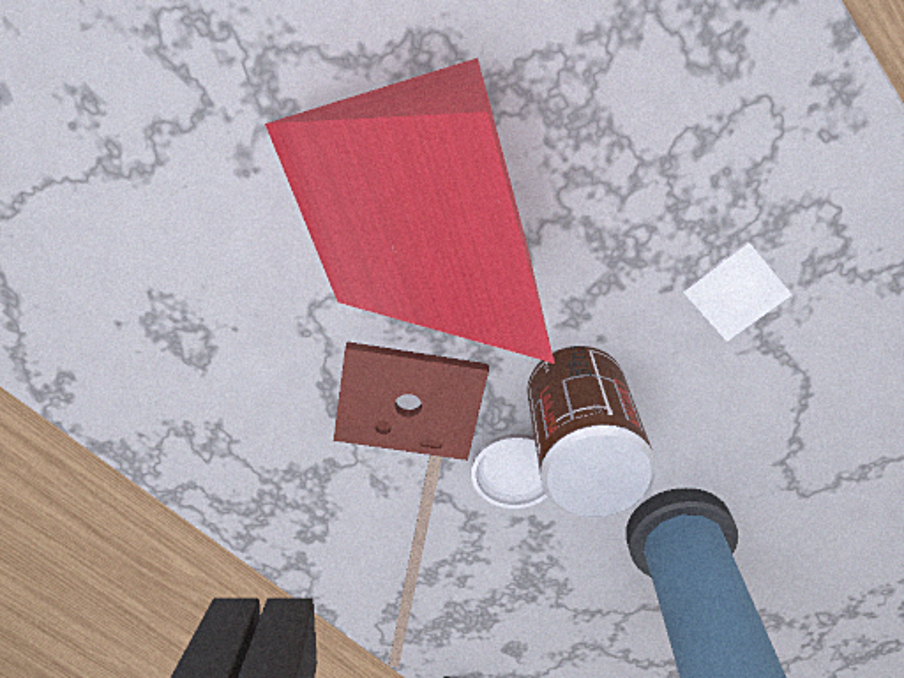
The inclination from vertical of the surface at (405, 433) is 90°.
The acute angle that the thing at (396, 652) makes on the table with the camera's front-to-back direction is 9°.
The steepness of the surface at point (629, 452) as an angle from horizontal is 1°.
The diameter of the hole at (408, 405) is 2 cm.
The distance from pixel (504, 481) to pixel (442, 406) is 9 cm.
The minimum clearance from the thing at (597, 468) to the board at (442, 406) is 3 cm.
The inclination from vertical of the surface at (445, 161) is 42°.
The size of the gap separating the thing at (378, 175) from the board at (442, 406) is 3 cm.
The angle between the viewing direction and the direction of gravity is 29°.
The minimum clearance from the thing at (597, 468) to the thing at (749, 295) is 7 cm.
